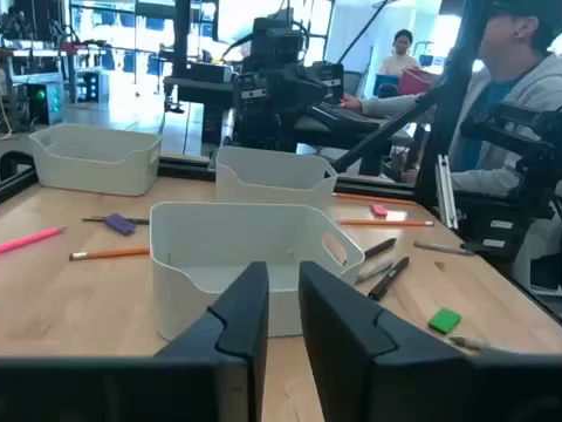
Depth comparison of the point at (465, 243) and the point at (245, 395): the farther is the point at (465, 243).
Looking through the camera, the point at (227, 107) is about 1191 mm away.
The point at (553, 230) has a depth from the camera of 902 mm.
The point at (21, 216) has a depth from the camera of 491 mm.
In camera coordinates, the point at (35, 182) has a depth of 605 mm.
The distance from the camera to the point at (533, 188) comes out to 821 mm.
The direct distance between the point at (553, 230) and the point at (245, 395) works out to 1050 mm.
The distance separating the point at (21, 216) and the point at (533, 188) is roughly 937 mm.
